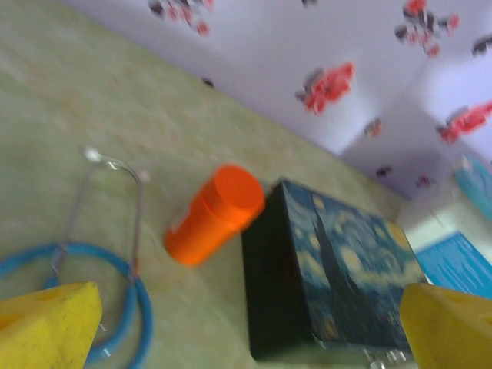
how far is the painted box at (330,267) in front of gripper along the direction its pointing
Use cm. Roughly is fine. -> Approximately 16 cm.
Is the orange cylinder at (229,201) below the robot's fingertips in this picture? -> No.
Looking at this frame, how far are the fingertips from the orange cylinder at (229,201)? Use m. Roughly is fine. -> Estimated at 0.15 m.
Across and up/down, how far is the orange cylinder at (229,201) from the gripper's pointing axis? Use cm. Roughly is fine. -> Move 2 cm left and 6 cm down.
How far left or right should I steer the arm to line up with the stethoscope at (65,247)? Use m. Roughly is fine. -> Something like 0.15 m left.
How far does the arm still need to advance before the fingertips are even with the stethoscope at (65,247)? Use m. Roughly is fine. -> 0.12 m from the fingertips.
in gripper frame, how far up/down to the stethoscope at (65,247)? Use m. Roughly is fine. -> It's 0.09 m down in the gripper's frame.
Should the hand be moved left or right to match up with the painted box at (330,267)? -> For the painted box at (330,267), it's right.
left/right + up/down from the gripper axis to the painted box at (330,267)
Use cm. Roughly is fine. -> Move the gripper 8 cm right and 15 cm down.
